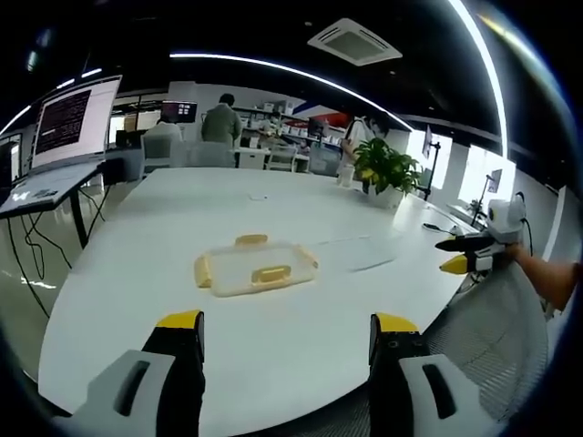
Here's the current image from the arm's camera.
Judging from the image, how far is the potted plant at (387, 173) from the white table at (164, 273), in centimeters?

90.9 centimetres

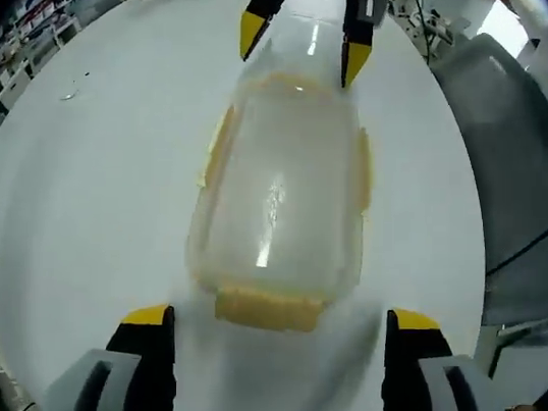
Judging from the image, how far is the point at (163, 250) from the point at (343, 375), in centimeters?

15.4 centimetres

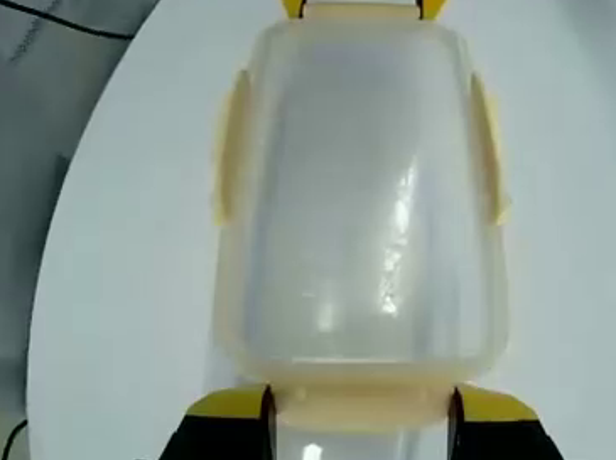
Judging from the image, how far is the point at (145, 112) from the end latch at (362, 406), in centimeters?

26.8 centimetres

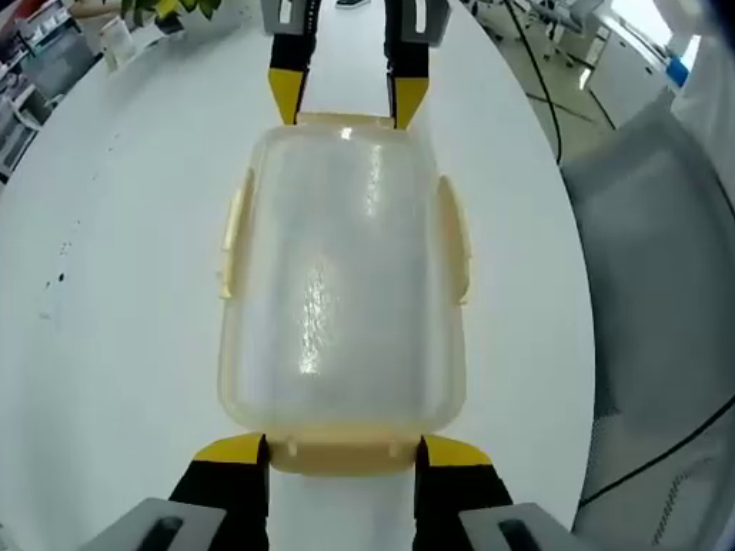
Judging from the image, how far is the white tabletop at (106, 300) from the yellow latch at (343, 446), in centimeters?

29.0 centimetres

